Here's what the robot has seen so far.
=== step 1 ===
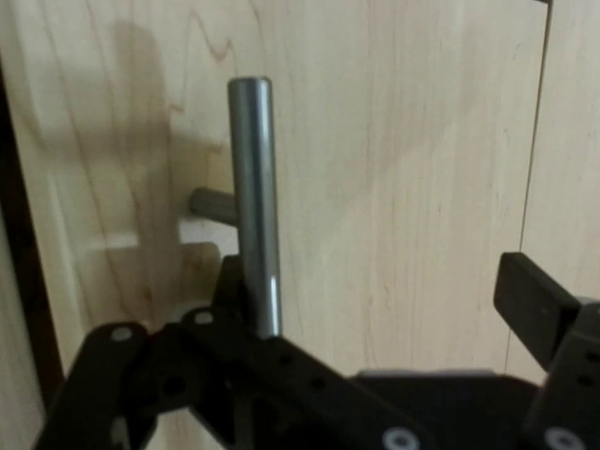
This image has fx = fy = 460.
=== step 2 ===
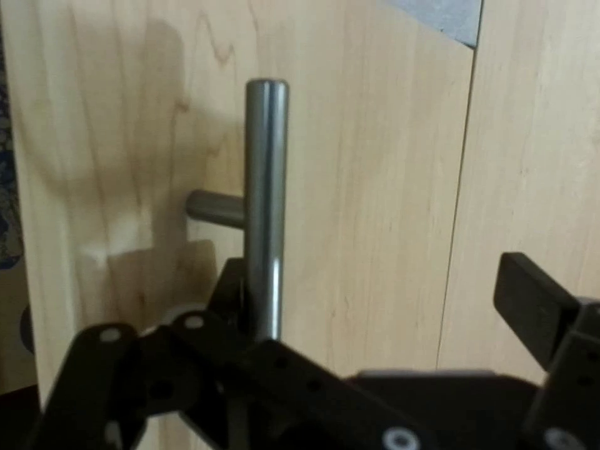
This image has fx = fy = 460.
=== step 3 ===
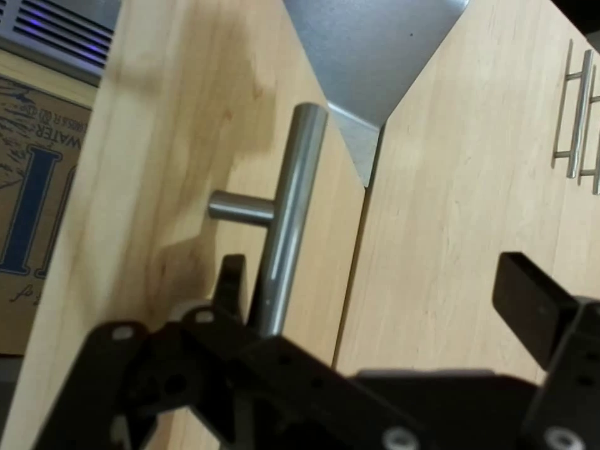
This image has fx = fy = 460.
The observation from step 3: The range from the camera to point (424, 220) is 52 cm.
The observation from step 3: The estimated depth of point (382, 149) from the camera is 48 cm.
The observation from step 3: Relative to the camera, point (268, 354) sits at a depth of 9 cm.
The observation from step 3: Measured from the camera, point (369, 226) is 47 cm away.
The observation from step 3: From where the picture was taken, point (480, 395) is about 9 cm away.
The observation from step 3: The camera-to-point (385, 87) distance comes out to 42 cm.
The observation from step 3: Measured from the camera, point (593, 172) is 72 cm away.
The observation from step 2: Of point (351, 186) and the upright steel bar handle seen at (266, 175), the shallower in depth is the upright steel bar handle seen at (266, 175).
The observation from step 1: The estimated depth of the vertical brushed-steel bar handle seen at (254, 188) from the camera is 13 cm.
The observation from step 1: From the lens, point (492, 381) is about 10 cm away.
